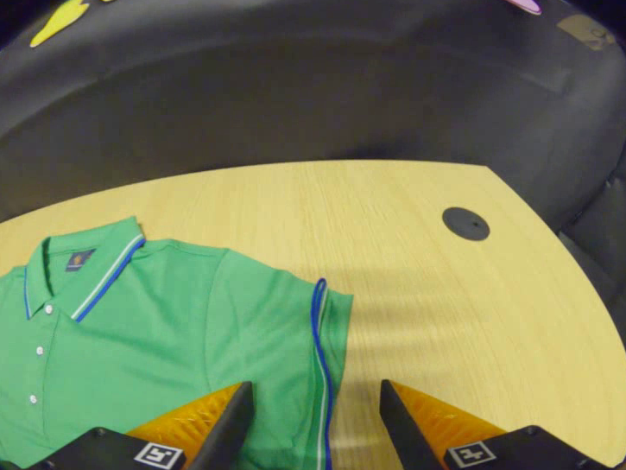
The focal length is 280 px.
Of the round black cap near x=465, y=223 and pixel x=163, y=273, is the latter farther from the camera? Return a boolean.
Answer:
False
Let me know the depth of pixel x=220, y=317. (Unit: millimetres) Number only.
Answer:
176
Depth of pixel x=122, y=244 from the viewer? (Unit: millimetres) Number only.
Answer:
223
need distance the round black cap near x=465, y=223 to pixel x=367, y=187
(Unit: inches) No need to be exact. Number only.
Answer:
5
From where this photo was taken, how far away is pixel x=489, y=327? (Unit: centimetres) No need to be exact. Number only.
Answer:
16
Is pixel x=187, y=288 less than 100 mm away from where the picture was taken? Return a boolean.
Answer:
False
